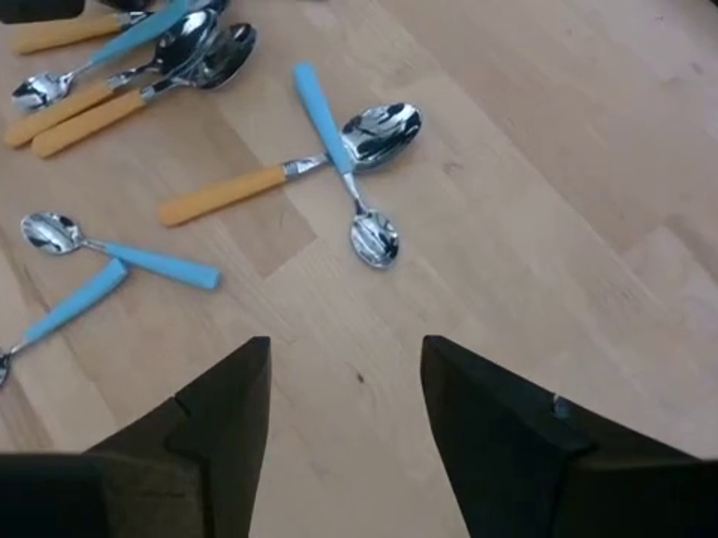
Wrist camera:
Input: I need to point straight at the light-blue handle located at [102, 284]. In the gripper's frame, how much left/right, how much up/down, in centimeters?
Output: 14.8 cm left, then 7.1 cm down
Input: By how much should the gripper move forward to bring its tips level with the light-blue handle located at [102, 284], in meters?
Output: 0.216 m
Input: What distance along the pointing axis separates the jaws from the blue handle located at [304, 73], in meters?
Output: 0.267 m
